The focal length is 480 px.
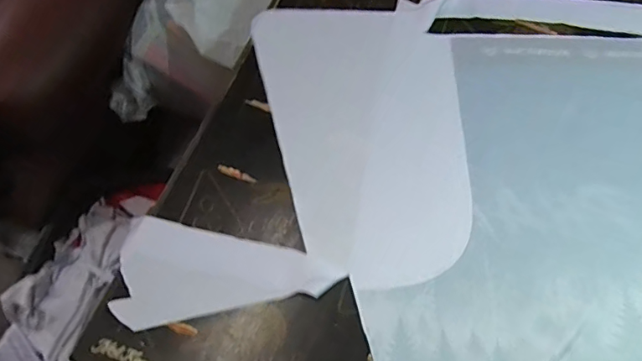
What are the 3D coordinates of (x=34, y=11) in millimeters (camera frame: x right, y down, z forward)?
(-432, -255, 719)

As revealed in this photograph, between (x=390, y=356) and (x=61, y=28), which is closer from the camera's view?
(x=390, y=356)

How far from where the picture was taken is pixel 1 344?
2.842 feet

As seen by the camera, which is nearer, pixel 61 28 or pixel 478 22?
pixel 478 22

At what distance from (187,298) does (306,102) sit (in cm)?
26.4

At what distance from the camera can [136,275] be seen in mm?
510

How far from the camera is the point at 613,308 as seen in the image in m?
0.51

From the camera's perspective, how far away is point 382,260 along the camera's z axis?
0.52 metres

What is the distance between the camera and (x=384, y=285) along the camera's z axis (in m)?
0.51

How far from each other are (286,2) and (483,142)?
32.0 centimetres

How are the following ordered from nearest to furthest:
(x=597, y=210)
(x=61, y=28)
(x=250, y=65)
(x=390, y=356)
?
1. (x=390, y=356)
2. (x=597, y=210)
3. (x=250, y=65)
4. (x=61, y=28)

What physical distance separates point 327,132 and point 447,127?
146mm

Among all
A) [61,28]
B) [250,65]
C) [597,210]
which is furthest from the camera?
[61,28]

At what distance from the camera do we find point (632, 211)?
542 millimetres

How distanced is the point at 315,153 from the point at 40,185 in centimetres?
64.3

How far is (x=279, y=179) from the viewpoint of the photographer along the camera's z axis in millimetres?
554

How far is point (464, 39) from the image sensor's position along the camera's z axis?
24.35 inches

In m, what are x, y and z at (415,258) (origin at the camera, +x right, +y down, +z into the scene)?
(0.104, 0.085, 0.525)

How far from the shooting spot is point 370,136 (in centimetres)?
57.3

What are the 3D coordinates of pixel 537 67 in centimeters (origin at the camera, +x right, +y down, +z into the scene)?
(27.2, -14.2, 59.9)

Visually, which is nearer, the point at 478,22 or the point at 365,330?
the point at 365,330

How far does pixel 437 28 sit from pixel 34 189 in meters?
0.79

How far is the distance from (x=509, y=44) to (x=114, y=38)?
62.2 cm
